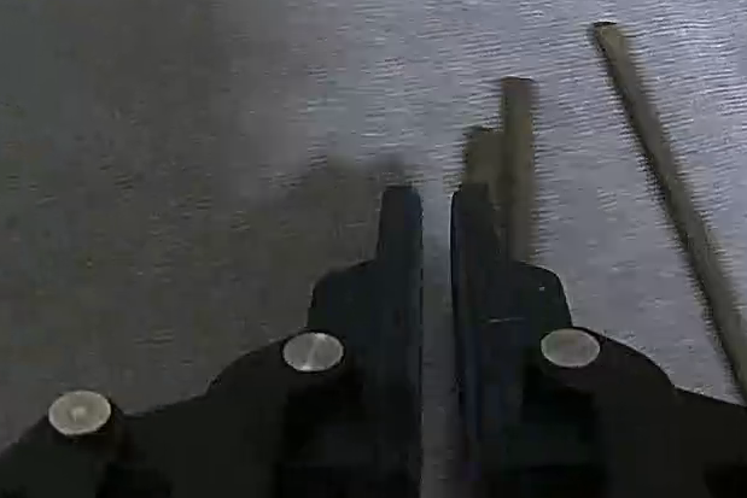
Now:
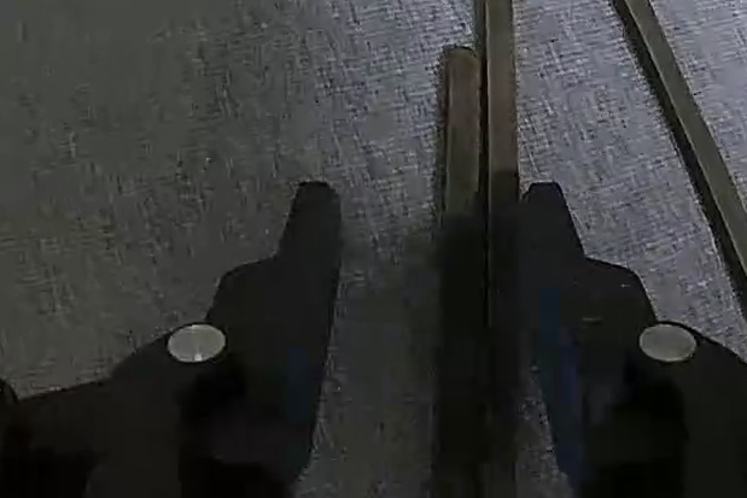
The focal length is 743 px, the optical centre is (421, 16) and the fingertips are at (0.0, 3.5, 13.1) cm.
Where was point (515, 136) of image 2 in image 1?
[529, 208]
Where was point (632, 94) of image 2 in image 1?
[632, 174]
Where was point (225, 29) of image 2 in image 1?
[262, 103]
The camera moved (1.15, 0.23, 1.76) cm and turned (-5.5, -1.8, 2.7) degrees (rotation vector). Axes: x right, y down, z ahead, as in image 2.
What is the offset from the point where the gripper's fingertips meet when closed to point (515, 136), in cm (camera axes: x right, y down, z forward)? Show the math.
Match in image 1: (529, 208)
Lens distortion: small
Without the rotation = (529, 208) rotated by (5.5, 1.8, -2.7) degrees = (558, 129)
Parallax in x = 558 - 515 = 43 px
Pixels from centre = 558 - 421 = 137 px
Depth = (focal length * move right - pixels from centre * move ahead) / parallax = (743 * 1.15 - 137 * 1.76) / 43 = (854.45 - 241.12) / 43 = 613.33 / 43 = 14.3 cm
Right of the camera = (x - centre x) * depth / focal length = (515 - 421) * 14.3 / 743 = 1.8 cm
Down from the camera = (y - centre y) * depth / focal length = (136 - 16) * 14.3 / 743 = 2.3 cm
Offset = (right, down, depth) - fingertips = (1.8, 2.3, 14.3) - (0.0, 3.5, 13.1) = (1.8, -1.2, 1.2) cm
Would the fingertips close on that exact spot? maybe
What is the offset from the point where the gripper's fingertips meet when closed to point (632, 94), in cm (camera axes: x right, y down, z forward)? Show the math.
Match in image 1: (632, 174)
Lens distortion: too large to triangulate
Estimated depth ~ 14.8 cm
Right of the camera = (x - centre x) * depth / focal length = (632 - 421) * 14.8 / 743 = 4.2 cm
Down from the camera = (y - centre y) * depth / focal length = (94 - 16) * 14.8 / 743 = 1.6 cm
Offset = (right, down, depth) - fingertips = (4.2, 1.6, 14.8) - (0.0, 3.5, 13.1) = (4.2, -1.9, 1.7) cm
Would the fingertips close on that exact spot? no
